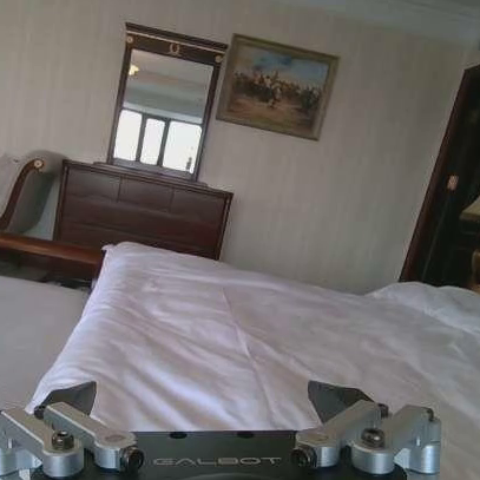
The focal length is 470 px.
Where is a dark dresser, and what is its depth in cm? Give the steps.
Location: (109, 204)
Edges: (59, 199), (224, 226)
Size in pixels = sqrt((224 - 59)**2 + (226 - 199)**2) = 167 px
Actual size ~ 112.0 cm
Depth = focal length * actual size / size in pixels = 470 * 112.0 / 167 = 315.2 cm
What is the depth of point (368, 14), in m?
3.327
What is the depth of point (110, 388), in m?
0.614
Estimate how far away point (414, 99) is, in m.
3.473
